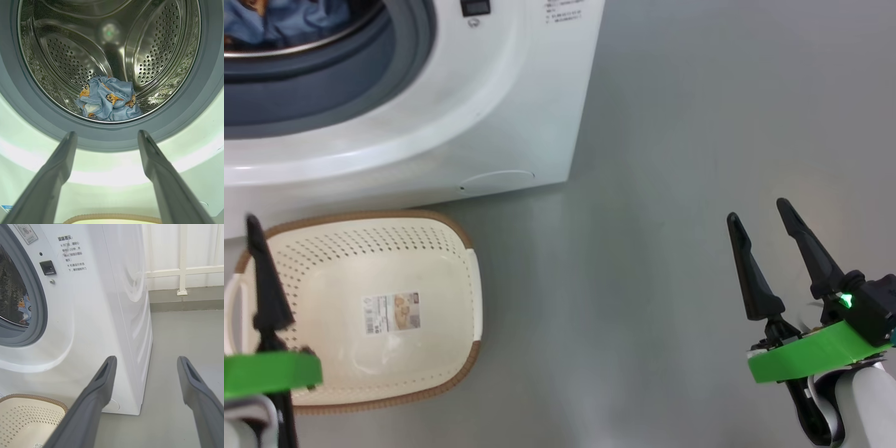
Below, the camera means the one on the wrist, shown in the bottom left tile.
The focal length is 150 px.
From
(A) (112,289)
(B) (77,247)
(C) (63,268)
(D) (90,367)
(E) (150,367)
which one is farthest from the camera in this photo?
(E) (150,367)

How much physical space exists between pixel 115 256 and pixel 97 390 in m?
0.27

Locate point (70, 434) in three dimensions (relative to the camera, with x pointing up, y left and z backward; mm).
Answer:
(-35, 14, -56)

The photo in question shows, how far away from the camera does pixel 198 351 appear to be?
634mm

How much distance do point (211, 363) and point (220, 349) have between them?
0.334 ft

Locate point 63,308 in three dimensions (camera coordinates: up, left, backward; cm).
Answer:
(5.3, 9.1, -31.6)

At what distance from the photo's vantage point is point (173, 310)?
95.0 cm

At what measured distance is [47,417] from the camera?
0.54 m

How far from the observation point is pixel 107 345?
0.32 metres

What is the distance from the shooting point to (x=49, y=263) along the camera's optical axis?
0.27 metres

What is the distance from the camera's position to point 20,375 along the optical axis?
491 mm

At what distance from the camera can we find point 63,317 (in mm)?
329

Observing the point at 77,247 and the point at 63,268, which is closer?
the point at 77,247

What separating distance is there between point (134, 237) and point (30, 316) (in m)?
0.37

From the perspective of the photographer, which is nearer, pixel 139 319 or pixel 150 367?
pixel 139 319

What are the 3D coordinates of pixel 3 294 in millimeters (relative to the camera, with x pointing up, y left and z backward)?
(157, 408, -649)

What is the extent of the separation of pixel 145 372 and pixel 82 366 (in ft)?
0.88

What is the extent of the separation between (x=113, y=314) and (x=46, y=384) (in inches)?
13.04

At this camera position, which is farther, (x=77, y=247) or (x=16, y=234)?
(x=16, y=234)

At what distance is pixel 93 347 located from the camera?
13.07 inches

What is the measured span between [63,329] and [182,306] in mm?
809

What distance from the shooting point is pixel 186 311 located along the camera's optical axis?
92.1 centimetres

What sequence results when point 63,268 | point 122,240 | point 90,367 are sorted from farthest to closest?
1. point 90,367
2. point 122,240
3. point 63,268
